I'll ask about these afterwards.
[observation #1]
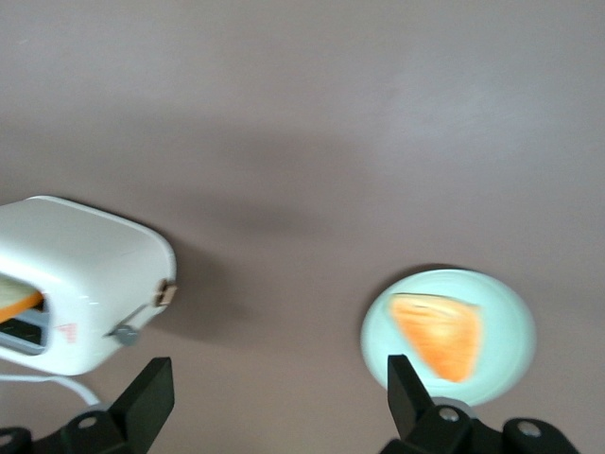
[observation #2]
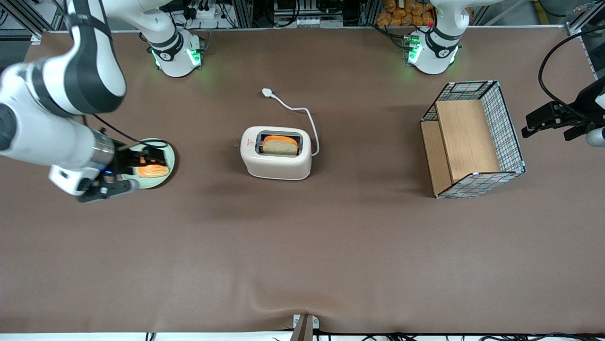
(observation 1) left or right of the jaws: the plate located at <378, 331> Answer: Right
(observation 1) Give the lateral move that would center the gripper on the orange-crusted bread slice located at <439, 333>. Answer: 17 cm right
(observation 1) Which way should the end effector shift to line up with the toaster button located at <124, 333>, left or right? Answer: Left
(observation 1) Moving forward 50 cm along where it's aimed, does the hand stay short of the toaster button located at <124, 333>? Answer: No
